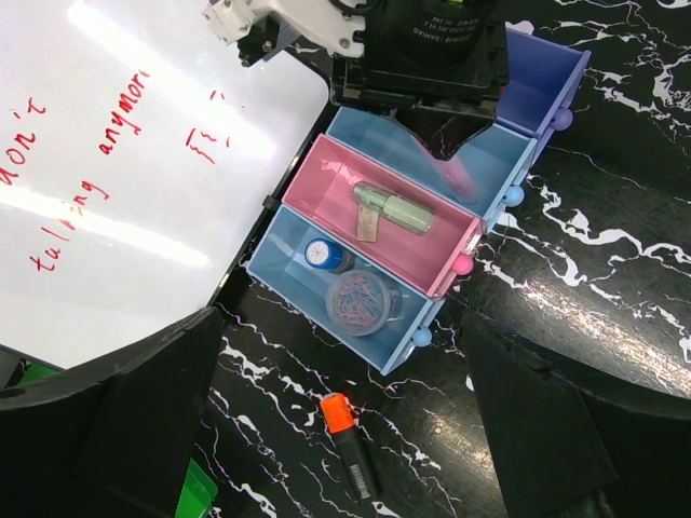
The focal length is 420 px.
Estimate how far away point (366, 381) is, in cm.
42.8
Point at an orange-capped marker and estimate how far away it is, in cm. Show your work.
Pixel: (343, 432)
Endpoints: (339, 452), (363, 443)
Size in the image = √((363 - 339)² + (452 - 443)²) = 26 px
Physical size ≈ 2.6 cm
Depth = focal length × physical size / size in the image = 420 × 2.6 / 26 = 42.0 cm
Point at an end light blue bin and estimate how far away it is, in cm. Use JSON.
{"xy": [279, 264], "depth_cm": 44.9}
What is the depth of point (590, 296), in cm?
36.9
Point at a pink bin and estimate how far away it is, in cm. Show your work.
Pixel: (428, 261)
Endpoints: (299, 169), (471, 267)
Size in the image = √((471 - 299)² + (267 - 169)²) = 198 px
Physical size ≈ 18.2 cm
Depth = focal length × physical size / size in the image = 420 × 18.2 / 198 = 38.6 cm
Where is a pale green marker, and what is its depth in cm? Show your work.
Pixel: (408, 215)
Endpoints: (354, 187), (431, 225)
Size in the image = √((431 - 354)² + (225 - 187)²) = 86 px
Physical size ≈ 8.5 cm
Depth = focal length × physical size / size in the image = 420 × 8.5 / 86 = 41.5 cm
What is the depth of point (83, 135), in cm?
40.2
